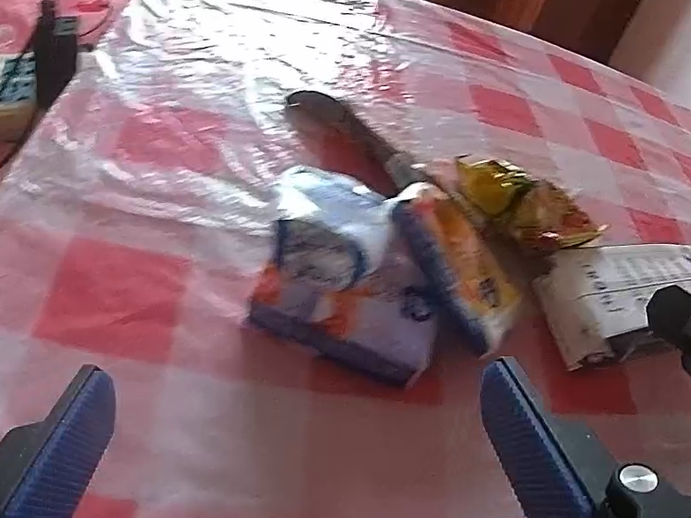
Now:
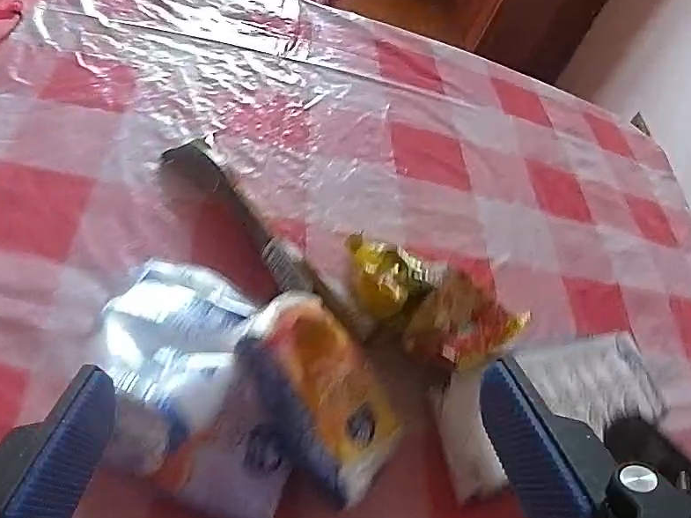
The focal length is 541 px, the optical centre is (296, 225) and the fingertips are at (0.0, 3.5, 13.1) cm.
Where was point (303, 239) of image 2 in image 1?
[414, 162]
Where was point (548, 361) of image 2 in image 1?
[628, 253]
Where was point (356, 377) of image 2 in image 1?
[479, 255]
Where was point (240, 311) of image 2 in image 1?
[380, 199]
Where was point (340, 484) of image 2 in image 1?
[481, 330]
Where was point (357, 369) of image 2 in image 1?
[479, 250]
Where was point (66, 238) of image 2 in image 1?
[210, 158]
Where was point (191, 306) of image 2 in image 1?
[343, 192]
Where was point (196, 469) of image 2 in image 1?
[359, 318]
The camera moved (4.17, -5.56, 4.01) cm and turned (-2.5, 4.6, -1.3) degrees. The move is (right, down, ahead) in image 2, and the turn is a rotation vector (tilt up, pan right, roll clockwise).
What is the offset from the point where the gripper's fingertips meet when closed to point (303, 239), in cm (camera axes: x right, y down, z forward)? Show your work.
In image 1: (414, 162)
Lens distortion: small
Corrected for the turn = (414, 162) rotated by (2.5, -4.6, 1.3) degrees = (371, 141)
Shift in y = 141 - 239 = -98 px
Pixels from centre = 141 - 225 = -84 px
Depth = (focal length * move down - pixels from centre * move ahead) / shift = (541 * (-5.56) - (-84) * 4.01) / (-98) = (-3007.96 - (-336.84)) / (-98) = -2671.12 / (-98) = 27.3 cm
Right of the camera = (x - centre x) * depth / focal length = (303 - 296) * 27.3 / 541 = 0.4 cm
Down from the camera = (y - centre y) * depth / focal length = (239 - 225) * 27.3 / 541 = 0.7 cm
From the fingertips = (right, down, depth) - fingertips = (0.4, 0.7, 27.3) - (0.0, 3.5, 13.1) = (0.4, -2.8, 14.2) cm
Between the fingers? no
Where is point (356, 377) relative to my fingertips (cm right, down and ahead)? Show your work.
In image 1: (479, 255)
Lens distortion: small
Corrected for the turn = (479, 255) rotated by (2.5, -4.6, 1.3) degrees = (431, 234)
Shift in y = 234 - 377 = -143 px
Pixels from centre = 234 - 225 = 9 px
Depth = (focal length * move down - pixels from centre * move ahead) / shift = (541 * (-5.56) - 9 * 4.01) / (-143) = (-3007.96 - 36.09) / (-143) = -3044.05 / (-143) = 21.3 cm
Right of the camera ~ 2.4 cm
Down from the camera ~ 6.2 cm
From the fingertips = (right, down, depth) - fingertips = (2.4, 6.2, 21.3) - (0.0, 3.5, 13.1) = (2.4, 2.7, 8.2) cm
Between the fingers? no
